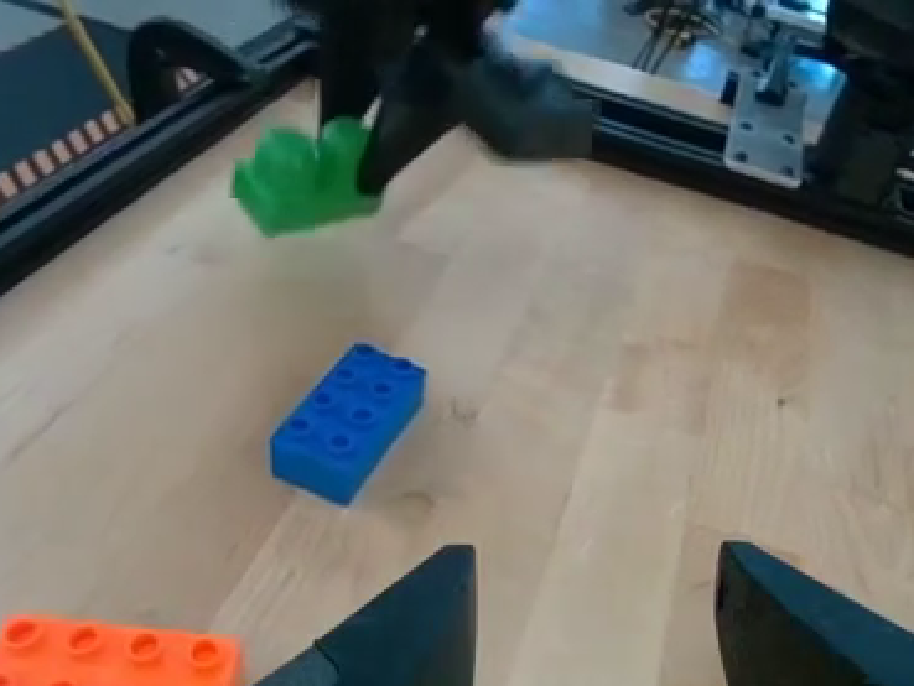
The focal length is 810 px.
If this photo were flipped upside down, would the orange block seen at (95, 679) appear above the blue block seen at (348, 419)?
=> Yes.
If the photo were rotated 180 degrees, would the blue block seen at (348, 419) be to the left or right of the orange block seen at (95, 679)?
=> Left.
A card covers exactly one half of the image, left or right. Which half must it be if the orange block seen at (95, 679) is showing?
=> Right.
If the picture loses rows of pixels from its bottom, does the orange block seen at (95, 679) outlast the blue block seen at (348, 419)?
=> No.
